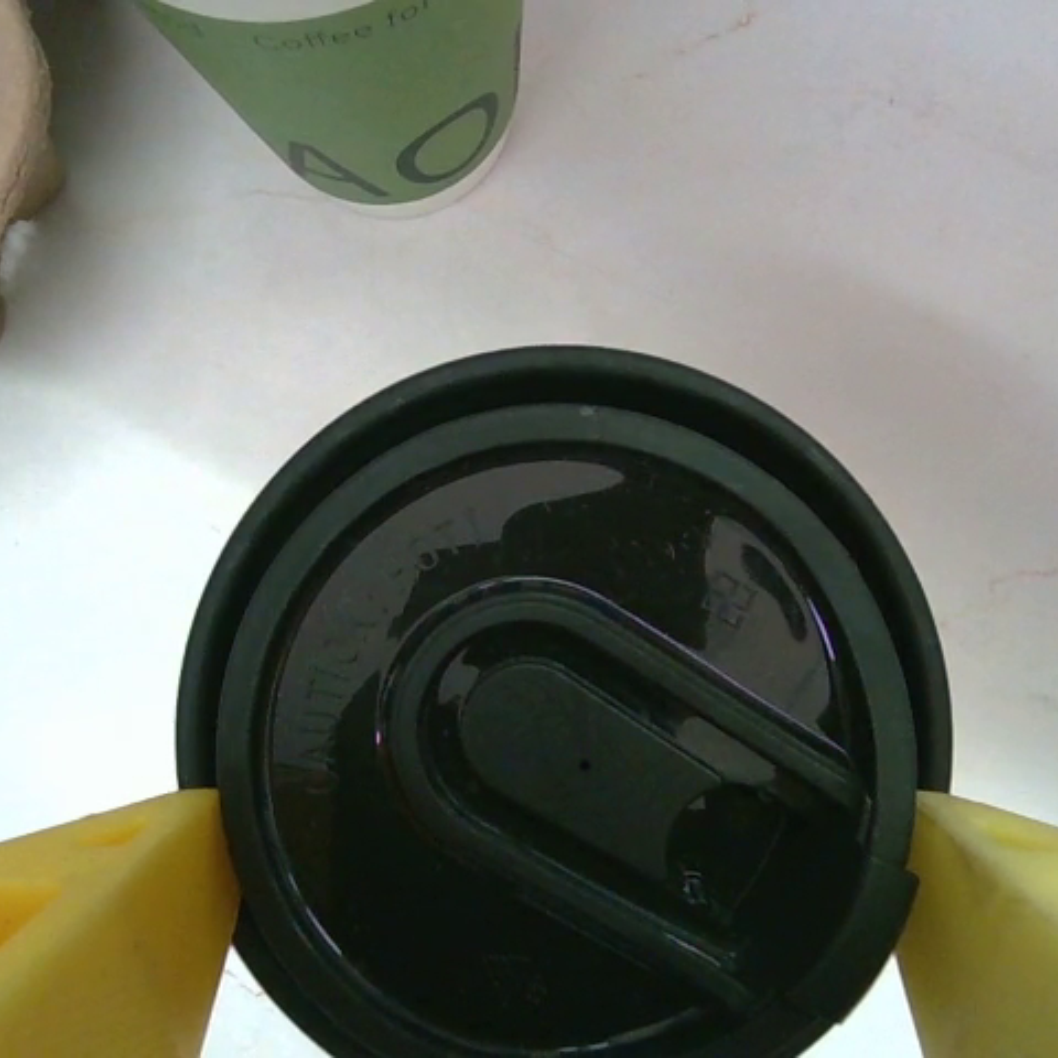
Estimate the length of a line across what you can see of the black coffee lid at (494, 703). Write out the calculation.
Physical size ≈ 8.4 cm
Opposite edges: (181, 703), (946, 703)
Apparent size = 946 − 181 = 765 px
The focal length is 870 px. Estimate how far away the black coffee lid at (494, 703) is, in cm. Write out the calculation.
Distance from the camera = focal length × physical size ÷ apparent size = 870 × 8.4 ÷ 765 = 9.6 cm
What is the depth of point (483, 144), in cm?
20.2
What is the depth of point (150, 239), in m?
0.226
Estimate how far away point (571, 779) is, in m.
0.087
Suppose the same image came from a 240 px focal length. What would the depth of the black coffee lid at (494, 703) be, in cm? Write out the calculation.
Distance from the camera = focal length × physical size ÷ apparent size = 240 × 8.4 ÷ 765 = 2.6 cm
